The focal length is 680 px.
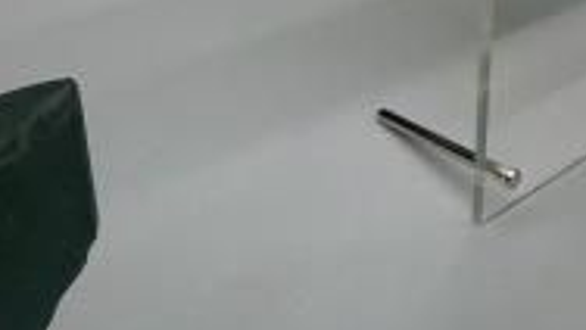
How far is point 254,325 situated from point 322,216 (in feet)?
0.171

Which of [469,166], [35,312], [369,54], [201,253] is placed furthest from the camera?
[369,54]

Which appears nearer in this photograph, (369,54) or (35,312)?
(35,312)

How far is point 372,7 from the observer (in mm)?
365

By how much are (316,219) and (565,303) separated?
8.8 cm

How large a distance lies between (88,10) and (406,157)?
0.184 meters

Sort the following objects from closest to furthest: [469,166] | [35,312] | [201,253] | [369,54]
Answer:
1. [35,312]
2. [201,253]
3. [469,166]
4. [369,54]

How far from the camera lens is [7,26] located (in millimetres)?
335

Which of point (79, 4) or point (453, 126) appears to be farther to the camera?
point (79, 4)

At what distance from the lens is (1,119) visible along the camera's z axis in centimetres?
8.0

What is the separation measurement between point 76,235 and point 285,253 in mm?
145

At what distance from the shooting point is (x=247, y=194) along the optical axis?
0.251 m

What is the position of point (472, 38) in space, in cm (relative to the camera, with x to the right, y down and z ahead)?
(9.3, -6.5, 34.1)

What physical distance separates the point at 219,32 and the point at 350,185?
124mm

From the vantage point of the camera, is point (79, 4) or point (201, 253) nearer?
point (201, 253)

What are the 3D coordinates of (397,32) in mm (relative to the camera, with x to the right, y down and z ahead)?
(54, -68, 344)

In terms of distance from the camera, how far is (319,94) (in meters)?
0.300

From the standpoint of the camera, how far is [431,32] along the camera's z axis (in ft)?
1.132

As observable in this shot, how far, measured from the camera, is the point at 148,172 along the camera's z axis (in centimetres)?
25.8

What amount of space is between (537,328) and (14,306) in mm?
172

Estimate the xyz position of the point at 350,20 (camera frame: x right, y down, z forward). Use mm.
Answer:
(31, -76, 352)

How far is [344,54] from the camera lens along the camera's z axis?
1.071 feet

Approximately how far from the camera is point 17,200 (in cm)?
7.6
